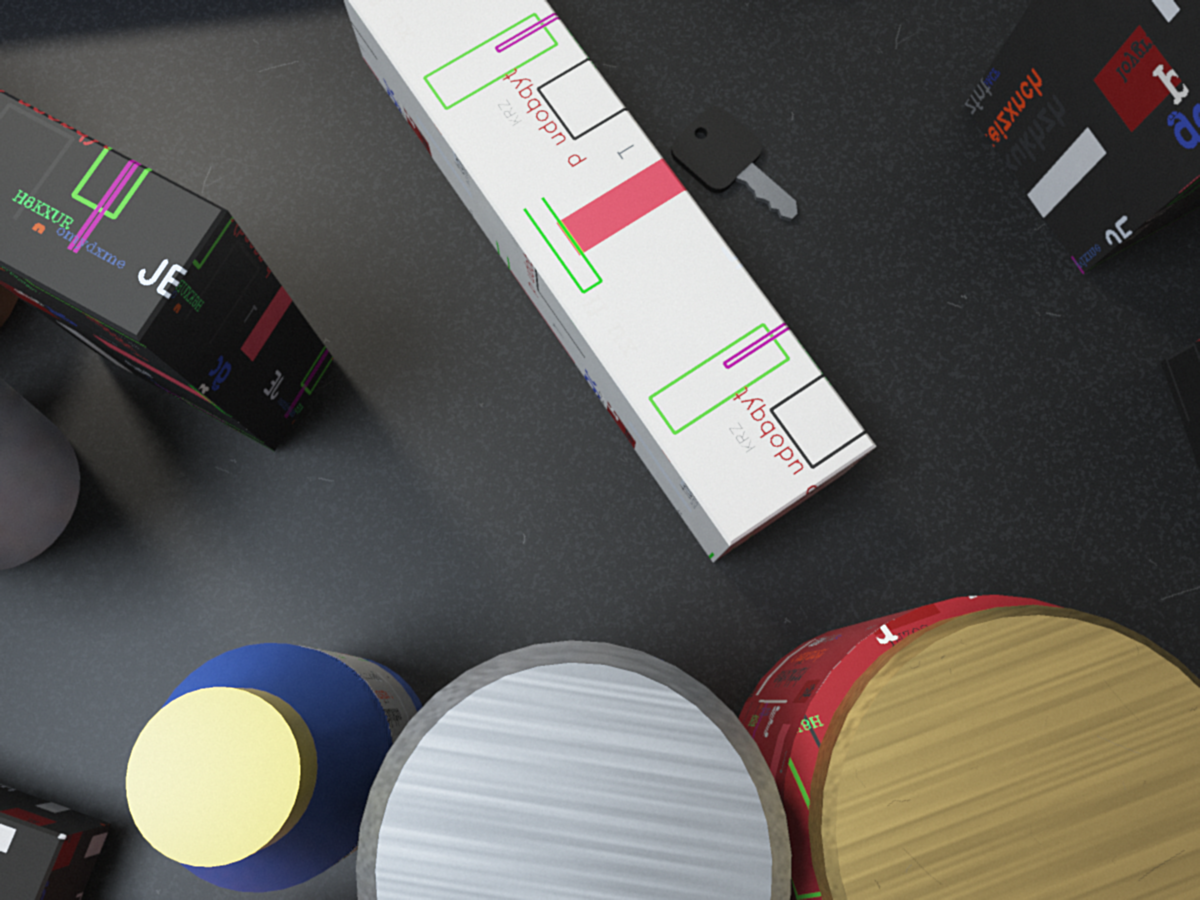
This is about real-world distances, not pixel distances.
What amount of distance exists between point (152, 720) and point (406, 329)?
0.498 feet

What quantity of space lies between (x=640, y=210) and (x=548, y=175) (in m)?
0.026

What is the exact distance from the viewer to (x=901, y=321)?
321 mm

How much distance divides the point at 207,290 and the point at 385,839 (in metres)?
0.117

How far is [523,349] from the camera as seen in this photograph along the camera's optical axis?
1.040 ft

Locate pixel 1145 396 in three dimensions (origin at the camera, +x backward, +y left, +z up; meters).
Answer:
(-0.317, -0.158, 0.016)

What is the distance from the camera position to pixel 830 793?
188mm

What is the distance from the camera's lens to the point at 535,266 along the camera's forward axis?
0.936ft

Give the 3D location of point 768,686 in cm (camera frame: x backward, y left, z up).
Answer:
(-27.1, -4.2, -5.9)

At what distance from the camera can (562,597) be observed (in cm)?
30.1

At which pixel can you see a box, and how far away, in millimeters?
(150, 277), 215 millimeters

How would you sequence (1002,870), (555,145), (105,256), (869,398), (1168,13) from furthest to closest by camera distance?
(869,398) > (555,145) > (1168,13) > (105,256) > (1002,870)

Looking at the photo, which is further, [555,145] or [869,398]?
[869,398]

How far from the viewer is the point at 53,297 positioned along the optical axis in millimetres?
220

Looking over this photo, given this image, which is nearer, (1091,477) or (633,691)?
(633,691)

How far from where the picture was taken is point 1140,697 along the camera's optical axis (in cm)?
19.1

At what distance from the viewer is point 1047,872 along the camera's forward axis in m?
0.185

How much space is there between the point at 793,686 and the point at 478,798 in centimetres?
8.3
